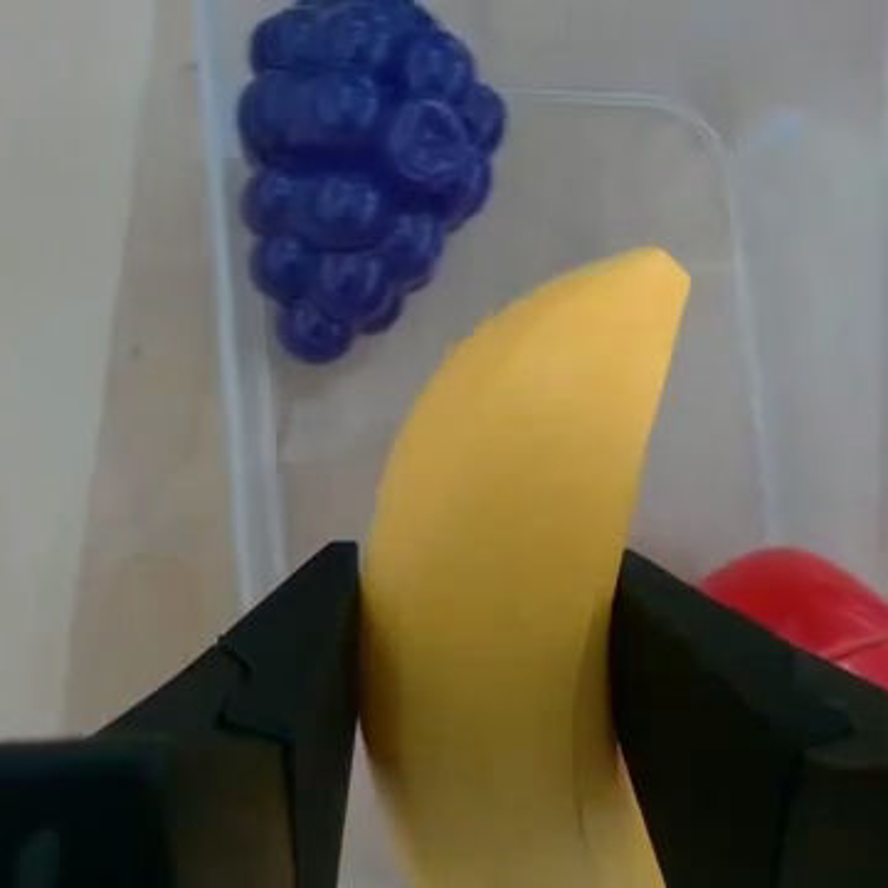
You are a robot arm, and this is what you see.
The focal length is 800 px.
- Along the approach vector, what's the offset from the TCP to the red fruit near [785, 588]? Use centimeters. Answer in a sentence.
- Depth-wise, along the approach, the red fruit near [785, 588] lies in front of the fingers by 2.9 cm.
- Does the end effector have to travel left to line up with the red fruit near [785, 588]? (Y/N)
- N.
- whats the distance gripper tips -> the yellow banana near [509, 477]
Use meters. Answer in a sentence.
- The distance from the fingertips to the yellow banana near [509, 477] is 0.031 m.
